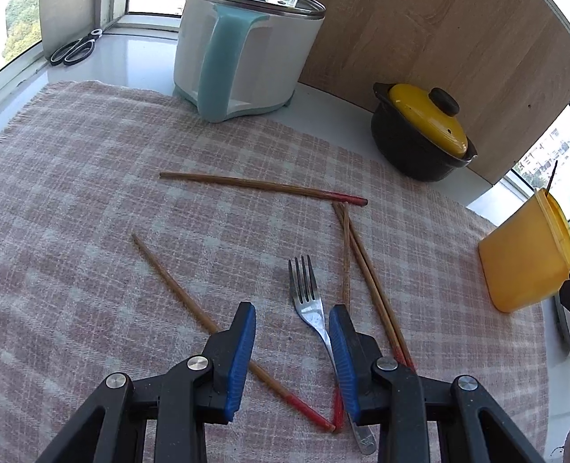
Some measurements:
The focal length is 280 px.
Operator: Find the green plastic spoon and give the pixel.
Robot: I'd need a view that shows the green plastic spoon, and this one doesn't.
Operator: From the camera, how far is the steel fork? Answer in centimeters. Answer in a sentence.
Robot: The camera is separated from the steel fork by 22.4 cm.
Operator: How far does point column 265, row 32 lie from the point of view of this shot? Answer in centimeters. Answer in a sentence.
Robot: Point column 265, row 32 sits 21.6 cm from the camera.
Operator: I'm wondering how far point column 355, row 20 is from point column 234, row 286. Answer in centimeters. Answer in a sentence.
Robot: Point column 355, row 20 lies at a distance from point column 234, row 286 of about 40.6 cm.
